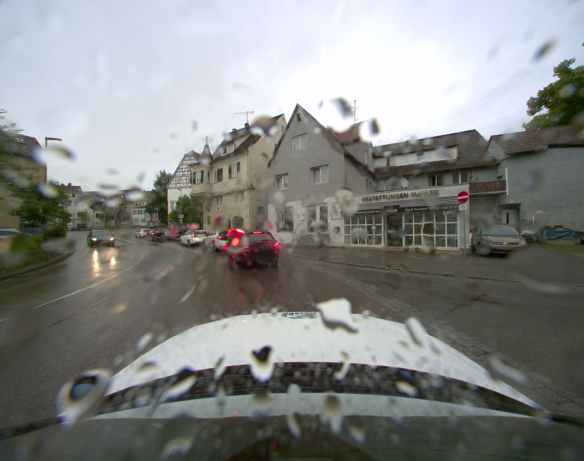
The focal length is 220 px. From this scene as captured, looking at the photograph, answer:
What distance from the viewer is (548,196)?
16.8 m

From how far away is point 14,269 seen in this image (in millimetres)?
9199

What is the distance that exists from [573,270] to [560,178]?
14146 mm

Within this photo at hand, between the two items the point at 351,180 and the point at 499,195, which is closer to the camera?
the point at 351,180

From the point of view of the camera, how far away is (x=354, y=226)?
1574cm

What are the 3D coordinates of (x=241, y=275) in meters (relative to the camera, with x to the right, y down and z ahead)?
(-1.98, 1.67, 7.97)

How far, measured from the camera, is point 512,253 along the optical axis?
10788mm

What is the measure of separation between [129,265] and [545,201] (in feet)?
92.1

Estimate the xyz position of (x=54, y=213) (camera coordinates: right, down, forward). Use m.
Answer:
(-13.69, -0.88, 12.39)

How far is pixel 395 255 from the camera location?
11.0m

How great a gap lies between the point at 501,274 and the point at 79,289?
12821mm

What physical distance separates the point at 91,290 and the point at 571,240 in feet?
83.1

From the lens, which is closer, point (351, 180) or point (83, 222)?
point (351, 180)

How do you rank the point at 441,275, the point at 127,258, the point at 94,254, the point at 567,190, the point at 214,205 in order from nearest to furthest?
1. the point at 441,275
2. the point at 127,258
3. the point at 567,190
4. the point at 94,254
5. the point at 214,205

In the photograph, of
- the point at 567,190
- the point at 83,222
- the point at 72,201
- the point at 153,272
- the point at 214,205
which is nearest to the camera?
the point at 153,272

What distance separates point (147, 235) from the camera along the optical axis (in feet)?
110

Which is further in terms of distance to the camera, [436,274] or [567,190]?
[567,190]

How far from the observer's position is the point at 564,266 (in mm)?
8593

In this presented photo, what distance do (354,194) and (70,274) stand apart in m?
16.9

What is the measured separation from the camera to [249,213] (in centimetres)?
2210

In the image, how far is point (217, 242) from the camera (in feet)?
46.7

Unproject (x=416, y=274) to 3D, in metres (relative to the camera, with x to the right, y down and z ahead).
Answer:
(3.97, 1.48, 7.18)

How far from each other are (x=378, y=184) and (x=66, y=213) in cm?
2601
